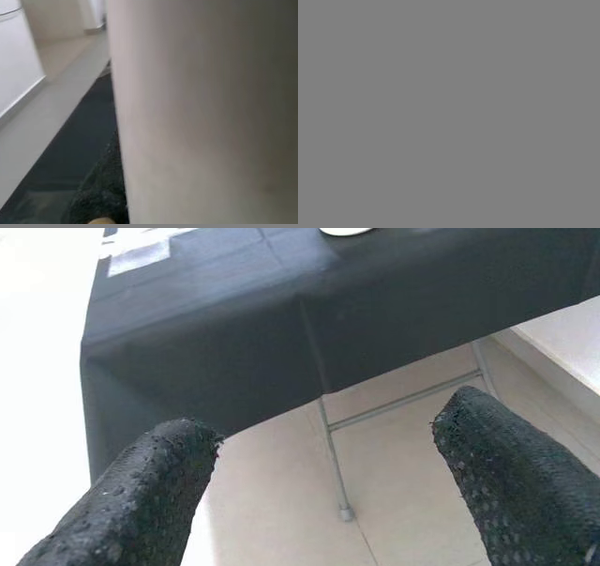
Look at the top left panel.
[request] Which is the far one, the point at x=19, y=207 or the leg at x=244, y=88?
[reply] Of the point at x=19, y=207 and the leg at x=244, y=88, the more distant from the viewpoint is the point at x=19, y=207.
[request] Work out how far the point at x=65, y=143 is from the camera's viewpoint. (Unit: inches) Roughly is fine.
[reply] The point at x=65, y=143 is at a depth of 18 in.
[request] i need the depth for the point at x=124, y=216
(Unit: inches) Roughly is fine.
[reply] Measured from the camera, the point at x=124, y=216 is 3 in away.
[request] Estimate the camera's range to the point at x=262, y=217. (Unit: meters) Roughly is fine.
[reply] The distance from the camera to the point at x=262, y=217 is 0.05 m.
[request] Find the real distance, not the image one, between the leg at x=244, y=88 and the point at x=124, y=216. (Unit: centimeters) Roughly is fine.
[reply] The segment joining the leg at x=244, y=88 and the point at x=124, y=216 has a length of 4 cm.
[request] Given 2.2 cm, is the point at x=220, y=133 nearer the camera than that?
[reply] nope
